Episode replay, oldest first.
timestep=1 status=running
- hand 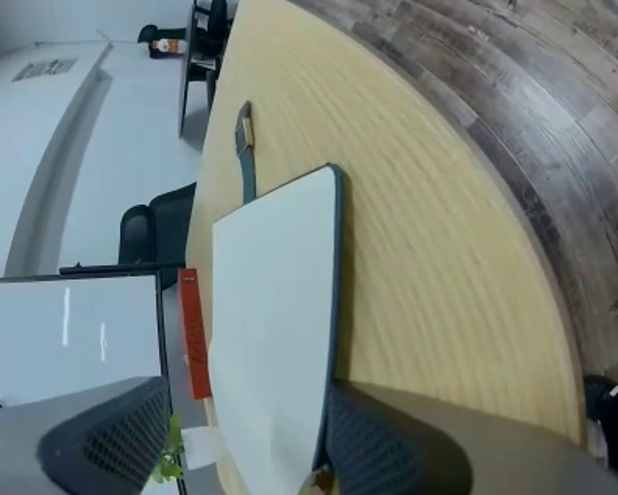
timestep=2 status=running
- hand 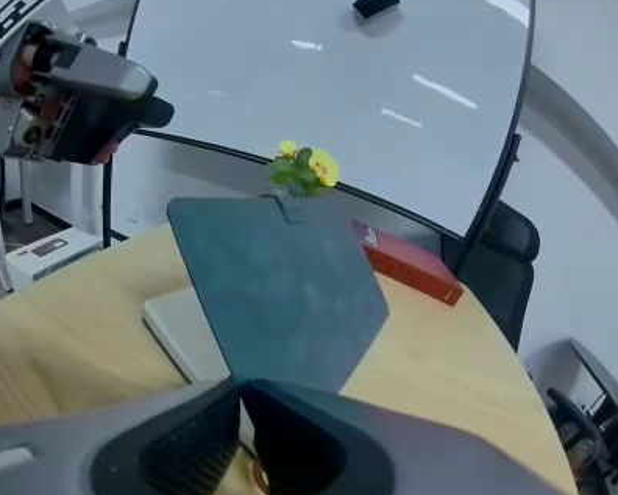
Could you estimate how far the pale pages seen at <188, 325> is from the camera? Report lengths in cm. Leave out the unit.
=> 14.9
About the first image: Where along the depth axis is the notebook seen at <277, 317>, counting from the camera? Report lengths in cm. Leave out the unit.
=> 13.3
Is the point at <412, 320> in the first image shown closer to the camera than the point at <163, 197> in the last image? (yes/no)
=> yes
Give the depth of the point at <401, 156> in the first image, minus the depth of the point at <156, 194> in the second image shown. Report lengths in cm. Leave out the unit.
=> -90.6
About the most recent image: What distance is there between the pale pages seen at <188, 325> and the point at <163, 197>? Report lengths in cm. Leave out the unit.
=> 108.0
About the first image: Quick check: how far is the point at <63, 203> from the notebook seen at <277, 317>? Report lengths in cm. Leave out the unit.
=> 140.1
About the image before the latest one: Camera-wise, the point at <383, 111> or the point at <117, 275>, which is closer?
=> point at <383, 111>
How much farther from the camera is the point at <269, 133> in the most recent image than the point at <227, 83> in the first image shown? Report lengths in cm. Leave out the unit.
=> 37.7
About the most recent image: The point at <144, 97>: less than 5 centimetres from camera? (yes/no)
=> no
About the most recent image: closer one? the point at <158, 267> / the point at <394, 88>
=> point at <158, 267>
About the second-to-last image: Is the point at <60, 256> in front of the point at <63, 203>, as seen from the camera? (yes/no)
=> yes
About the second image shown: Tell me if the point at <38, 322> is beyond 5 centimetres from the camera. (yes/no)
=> yes
